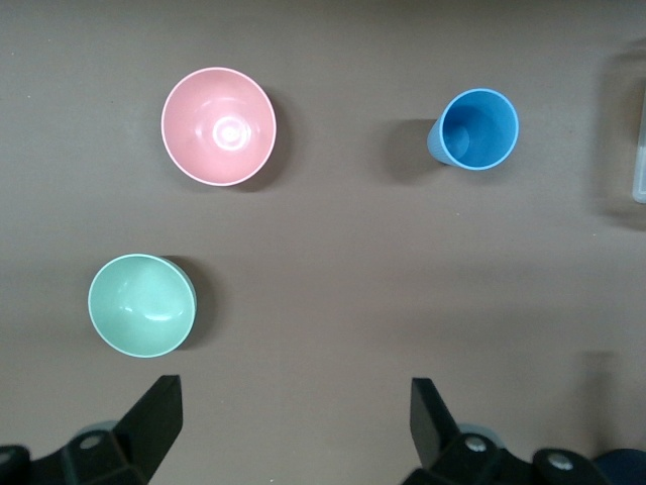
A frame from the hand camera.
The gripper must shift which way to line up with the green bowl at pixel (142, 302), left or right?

With respect to the fingers, the green bowl at pixel (142, 302) is located on the left.

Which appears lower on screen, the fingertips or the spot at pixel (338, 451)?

The spot at pixel (338, 451) is lower in the 2D image.

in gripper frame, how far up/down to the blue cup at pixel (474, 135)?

In the gripper's own frame, the vertical correction needed to align with the blue cup at pixel (474, 135) is 15.7 cm up.

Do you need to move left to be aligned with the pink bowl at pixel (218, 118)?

Yes

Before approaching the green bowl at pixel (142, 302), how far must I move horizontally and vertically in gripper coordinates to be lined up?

The in-plane displacement from the gripper axis to the green bowl at pixel (142, 302) amounts to 23.8 cm left and 6.4 cm down.

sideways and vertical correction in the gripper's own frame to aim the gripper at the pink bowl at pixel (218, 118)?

To line the gripper up with the pink bowl at pixel (218, 118) in its own frame, it should move 12.1 cm left and 17.9 cm up.

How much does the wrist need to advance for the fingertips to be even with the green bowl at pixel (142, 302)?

Moving straight along its axis, the tool tip reaches the level of the green bowl at pixel (142, 302) after 37.0 cm.

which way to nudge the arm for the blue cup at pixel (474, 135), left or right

Relative to my fingers, the blue cup at pixel (474, 135) is on my right.

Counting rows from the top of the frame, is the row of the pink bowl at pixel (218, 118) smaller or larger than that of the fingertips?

The row number is smaller for the pink bowl at pixel (218, 118).

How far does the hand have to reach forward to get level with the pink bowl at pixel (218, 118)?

Counting only the direction the gripper points, the pink bowl at pixel (218, 118) is ahead of the jaw tips by 35.3 cm.

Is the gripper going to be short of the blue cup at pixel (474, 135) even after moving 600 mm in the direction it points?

No

